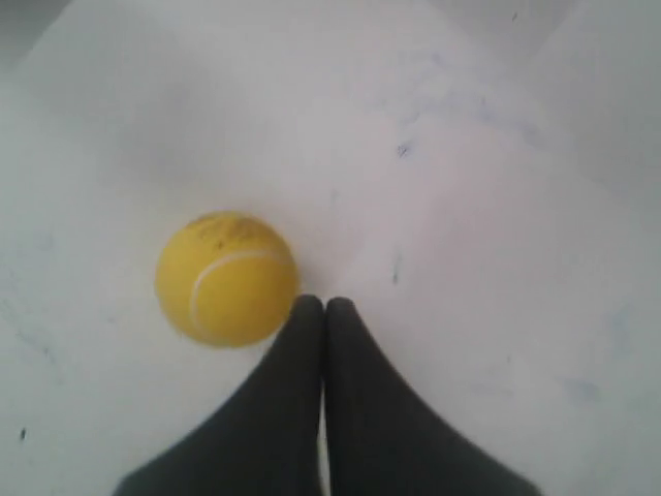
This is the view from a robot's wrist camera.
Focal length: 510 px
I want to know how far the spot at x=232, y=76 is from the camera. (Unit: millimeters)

247mm.

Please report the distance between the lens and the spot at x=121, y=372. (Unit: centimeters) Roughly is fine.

24cm or so.

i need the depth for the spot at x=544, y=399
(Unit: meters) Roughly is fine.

Approximately 0.31m.

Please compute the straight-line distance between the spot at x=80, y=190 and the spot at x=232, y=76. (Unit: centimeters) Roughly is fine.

My estimate is 9cm.

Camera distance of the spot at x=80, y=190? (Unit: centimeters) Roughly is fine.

Roughly 23cm from the viewpoint.

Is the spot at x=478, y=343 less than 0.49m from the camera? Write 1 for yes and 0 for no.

1

